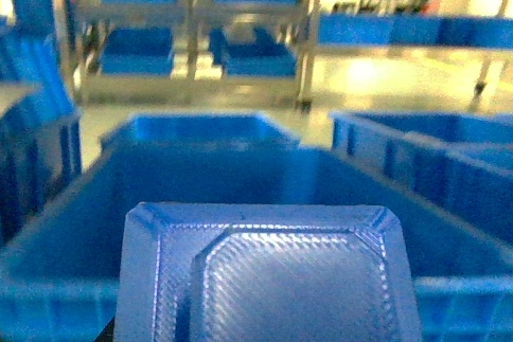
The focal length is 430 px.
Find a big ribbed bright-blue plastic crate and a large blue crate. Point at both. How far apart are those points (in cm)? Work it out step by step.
Big ribbed bright-blue plastic crate: at (246, 320), depth ≈ 6.0 cm
Large blue crate: at (50, 285), depth ≈ 21.9 cm
Gap across the image ≈ 9.1 cm
Depth gap = 21.9 - 6.0 = 15.9 cm
Distance = sqrt(gap across the image^2 + depth gap^2) = sqrt(9.1^2 + 15.9^2) = 18.3 cm
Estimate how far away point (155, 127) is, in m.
1.039
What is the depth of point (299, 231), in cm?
6.4
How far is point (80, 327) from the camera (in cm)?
22.4
